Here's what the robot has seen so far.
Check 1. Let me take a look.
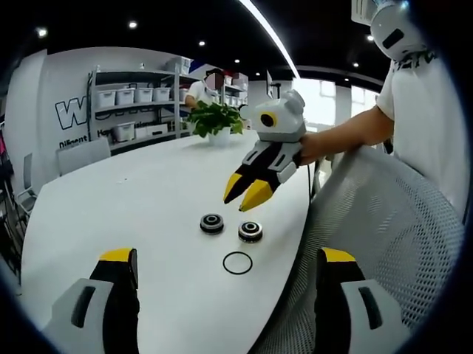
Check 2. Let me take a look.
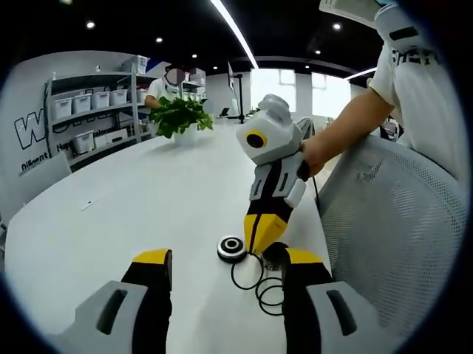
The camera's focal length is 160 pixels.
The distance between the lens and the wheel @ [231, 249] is 20.0cm.
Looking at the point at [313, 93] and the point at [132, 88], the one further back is the point at [313, 93].
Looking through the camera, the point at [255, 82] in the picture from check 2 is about 466.3cm away.
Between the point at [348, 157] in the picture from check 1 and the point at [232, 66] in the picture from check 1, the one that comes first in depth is the point at [348, 157] in the picture from check 1.
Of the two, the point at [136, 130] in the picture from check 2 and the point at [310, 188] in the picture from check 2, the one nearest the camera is the point at [310, 188] in the picture from check 2.
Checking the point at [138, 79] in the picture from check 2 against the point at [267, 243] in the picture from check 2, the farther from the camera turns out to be the point at [138, 79] in the picture from check 2.
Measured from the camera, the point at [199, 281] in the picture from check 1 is 18.0cm away.
